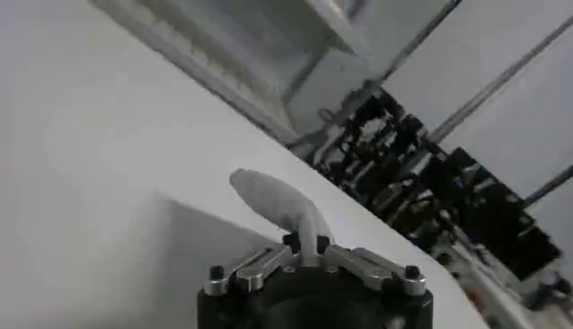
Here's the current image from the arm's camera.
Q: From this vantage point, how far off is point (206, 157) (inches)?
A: 14.8 in.
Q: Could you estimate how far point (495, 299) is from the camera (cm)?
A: 129.2 cm.
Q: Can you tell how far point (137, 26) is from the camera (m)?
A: 0.753 m.
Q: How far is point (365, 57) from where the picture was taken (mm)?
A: 968 mm.
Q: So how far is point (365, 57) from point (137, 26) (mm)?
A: 678 mm.
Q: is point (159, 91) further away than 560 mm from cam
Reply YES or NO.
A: NO.
